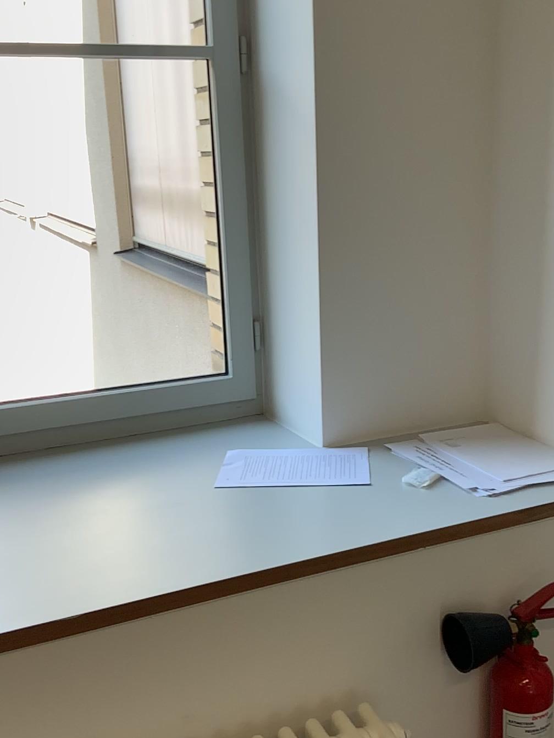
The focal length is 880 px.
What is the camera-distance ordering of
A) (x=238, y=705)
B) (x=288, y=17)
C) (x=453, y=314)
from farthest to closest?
(x=453, y=314), (x=288, y=17), (x=238, y=705)

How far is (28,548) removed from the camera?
4.64 feet

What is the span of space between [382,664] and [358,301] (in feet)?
2.40

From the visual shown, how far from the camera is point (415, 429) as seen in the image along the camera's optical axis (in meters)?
1.92

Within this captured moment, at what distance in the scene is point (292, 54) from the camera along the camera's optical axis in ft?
5.70

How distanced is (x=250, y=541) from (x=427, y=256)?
0.78 metres

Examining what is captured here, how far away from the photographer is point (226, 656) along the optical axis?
1333 mm

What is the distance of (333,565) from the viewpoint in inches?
53.5

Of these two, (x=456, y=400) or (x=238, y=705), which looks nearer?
(x=238, y=705)

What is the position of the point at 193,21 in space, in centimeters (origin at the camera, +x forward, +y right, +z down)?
(211, -20, -82)

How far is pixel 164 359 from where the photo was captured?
14.0ft

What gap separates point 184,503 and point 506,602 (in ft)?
1.98

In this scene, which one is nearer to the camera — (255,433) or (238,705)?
(238,705)

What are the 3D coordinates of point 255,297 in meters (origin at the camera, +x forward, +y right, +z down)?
(2.07, -0.05, -0.17)

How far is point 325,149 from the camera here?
171 cm

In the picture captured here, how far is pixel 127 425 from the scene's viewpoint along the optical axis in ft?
6.47

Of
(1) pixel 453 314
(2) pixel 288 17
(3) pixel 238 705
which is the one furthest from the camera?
(1) pixel 453 314

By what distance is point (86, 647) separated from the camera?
1238mm

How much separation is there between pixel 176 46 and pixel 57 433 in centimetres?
86

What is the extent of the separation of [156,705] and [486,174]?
1.24 metres

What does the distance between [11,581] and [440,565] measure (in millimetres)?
689

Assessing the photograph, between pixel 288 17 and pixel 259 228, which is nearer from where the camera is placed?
pixel 288 17

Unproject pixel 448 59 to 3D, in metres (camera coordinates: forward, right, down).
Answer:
(1.77, 0.34, -0.62)
